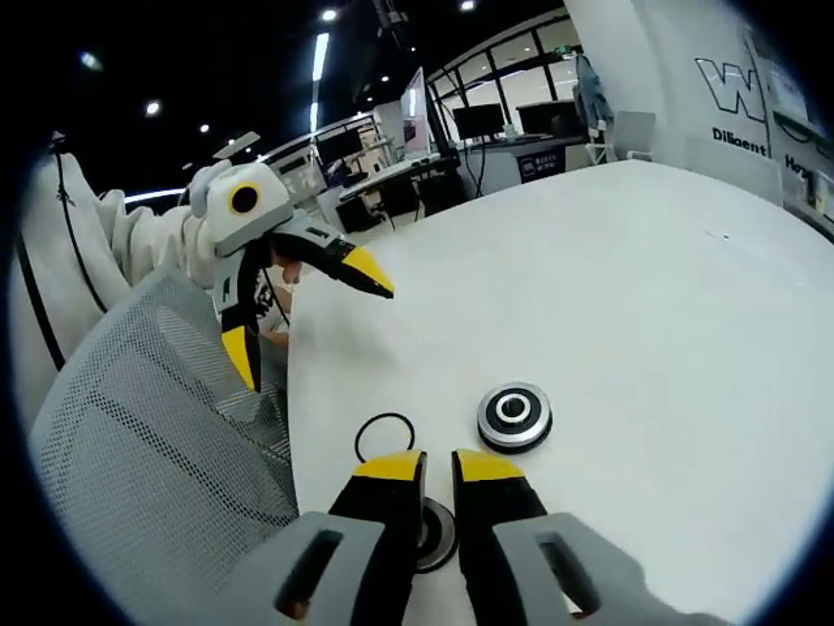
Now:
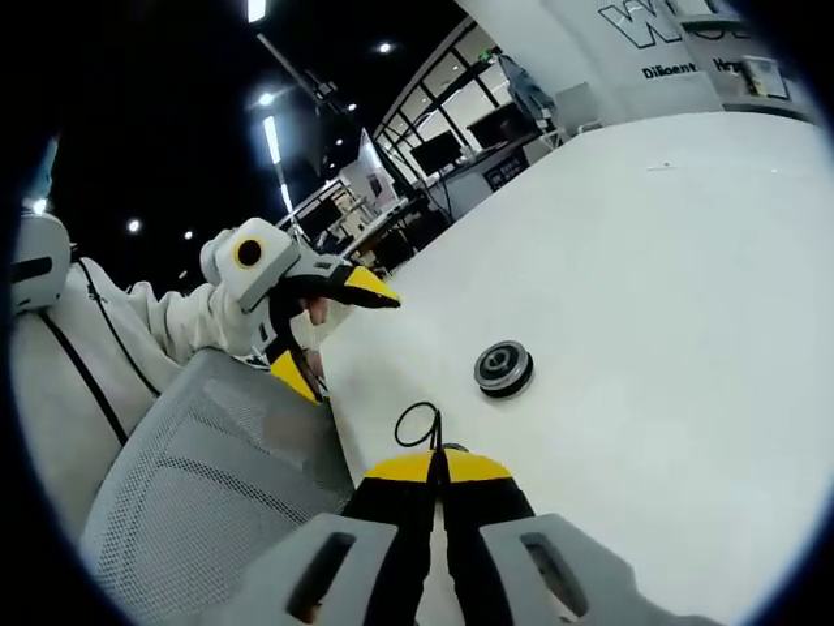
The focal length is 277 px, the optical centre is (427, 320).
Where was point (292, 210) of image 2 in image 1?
[315, 130]
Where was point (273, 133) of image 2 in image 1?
[323, 50]
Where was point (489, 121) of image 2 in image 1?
[541, 110]
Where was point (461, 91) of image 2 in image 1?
[525, 73]
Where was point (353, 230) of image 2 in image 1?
[369, 167]
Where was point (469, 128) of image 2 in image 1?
[519, 109]
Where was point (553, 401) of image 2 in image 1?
[558, 478]
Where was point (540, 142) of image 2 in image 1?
[584, 149]
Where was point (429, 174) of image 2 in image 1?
[463, 138]
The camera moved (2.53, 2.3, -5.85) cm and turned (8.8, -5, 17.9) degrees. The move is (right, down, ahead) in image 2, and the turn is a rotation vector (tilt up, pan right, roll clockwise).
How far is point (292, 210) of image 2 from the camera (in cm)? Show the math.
Match in image 1: (315, 130)
Lens distortion: too large to triangulate
Depth ≈ 446.5 cm
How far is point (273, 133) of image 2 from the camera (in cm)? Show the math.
Match in image 1: (323, 50)
Lens distortion: too large to triangulate
Depth ≈ 203.6 cm
